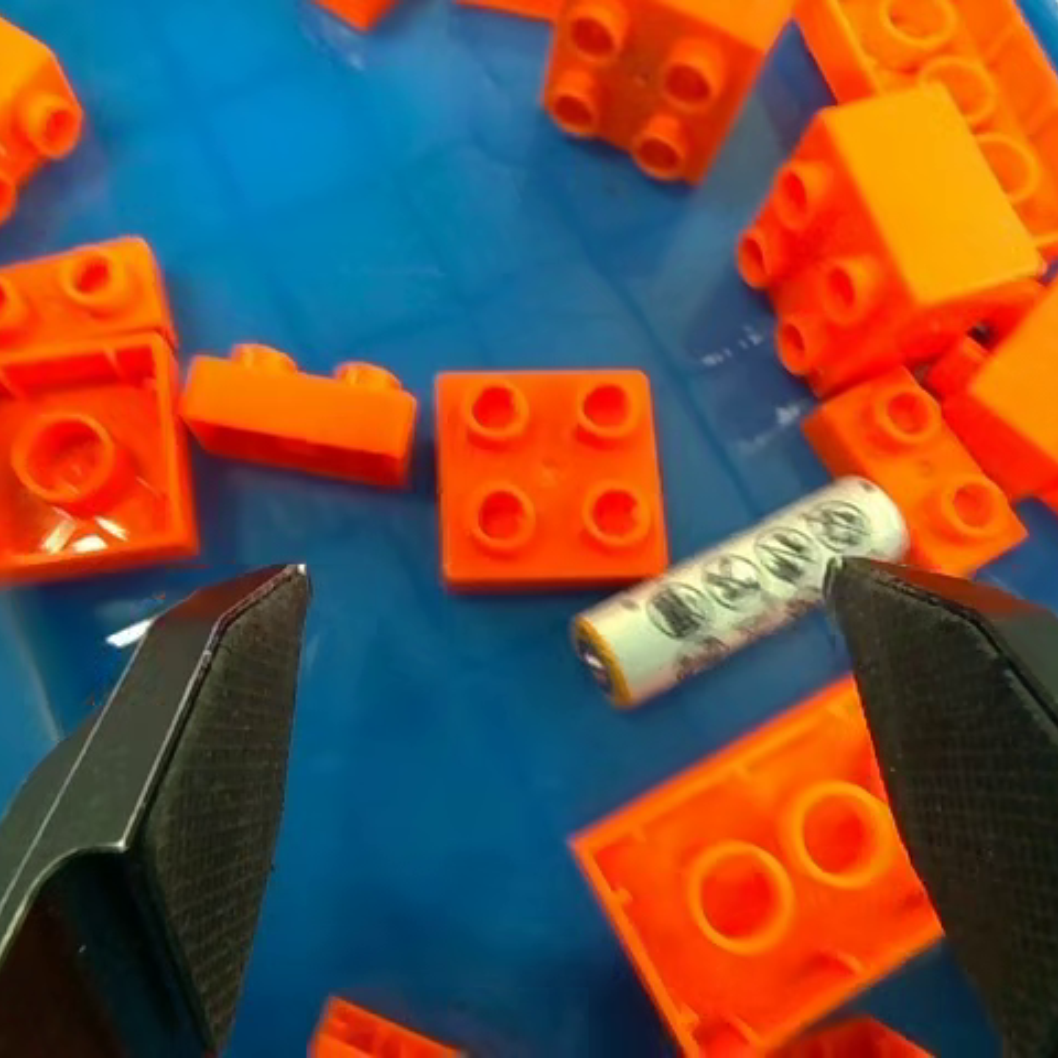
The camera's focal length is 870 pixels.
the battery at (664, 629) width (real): 1.4 centimetres
